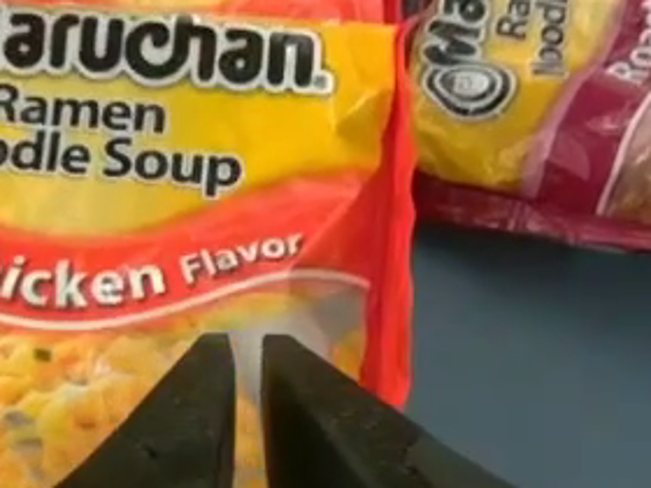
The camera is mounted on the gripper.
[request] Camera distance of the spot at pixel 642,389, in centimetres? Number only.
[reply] 19.8
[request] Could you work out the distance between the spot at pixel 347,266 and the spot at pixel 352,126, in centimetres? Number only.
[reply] 2.8
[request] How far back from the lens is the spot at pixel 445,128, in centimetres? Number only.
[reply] 19.9
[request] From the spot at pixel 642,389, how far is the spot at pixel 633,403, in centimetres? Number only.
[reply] 0.5
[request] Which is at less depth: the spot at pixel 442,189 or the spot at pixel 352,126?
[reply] spot at pixel 352,126
